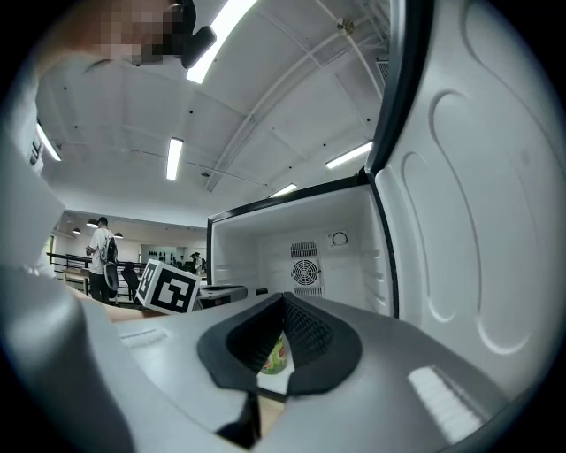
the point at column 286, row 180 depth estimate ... 4.12 meters.
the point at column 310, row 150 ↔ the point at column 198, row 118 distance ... 2.54 meters.
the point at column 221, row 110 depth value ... 1.83 meters.
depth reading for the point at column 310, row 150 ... 2.97 meters.
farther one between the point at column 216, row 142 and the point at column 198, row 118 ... The point at column 216, row 142.
